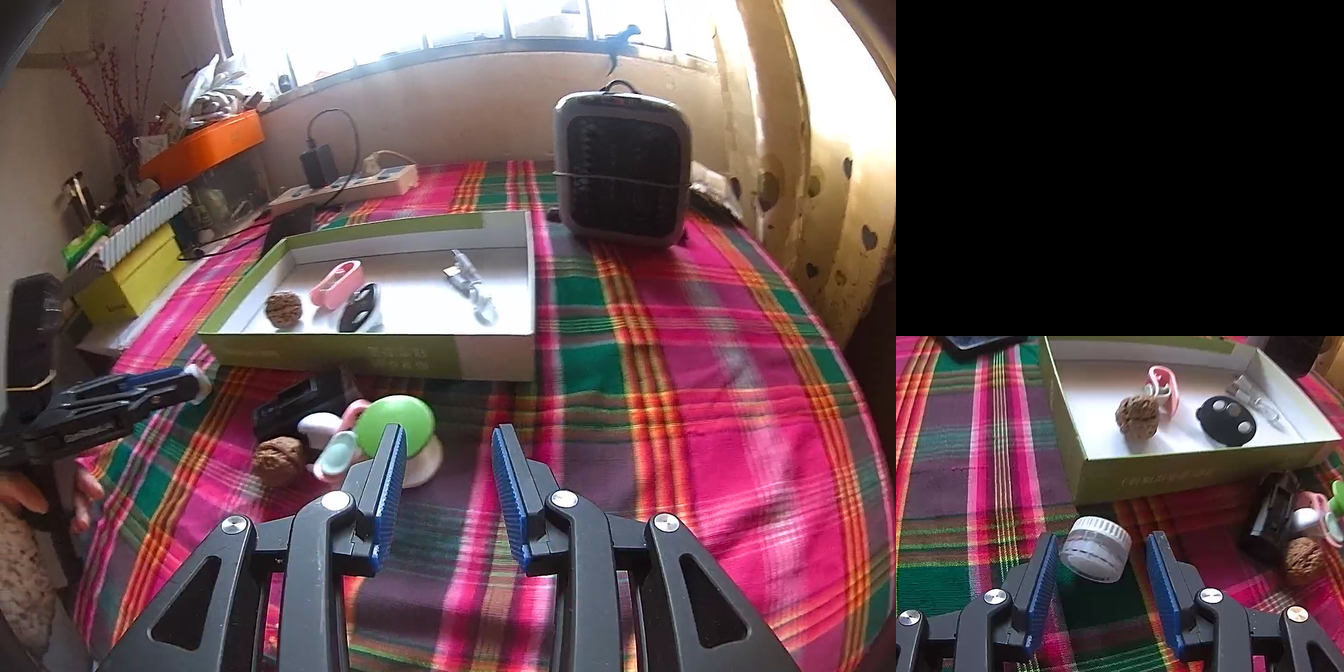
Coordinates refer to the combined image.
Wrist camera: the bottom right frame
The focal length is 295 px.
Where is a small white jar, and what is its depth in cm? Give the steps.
Pixel: (1095, 548)
Endpoints: (1067, 536), (1127, 561)
Size in pixels = √((1127 - 1067)² + (561 - 536)²) = 65 px
Actual size ≈ 2.7 cm
Depth = focal length · actual size / size in pixels = 295 · 2.7 / 65 = 12.3 cm
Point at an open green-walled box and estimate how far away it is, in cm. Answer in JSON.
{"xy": [1197, 471], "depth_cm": 15.6}
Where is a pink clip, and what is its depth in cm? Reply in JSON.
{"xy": [1165, 383], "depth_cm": 22.5}
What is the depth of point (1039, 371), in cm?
22.5
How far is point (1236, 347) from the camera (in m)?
0.28
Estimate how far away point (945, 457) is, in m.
0.16
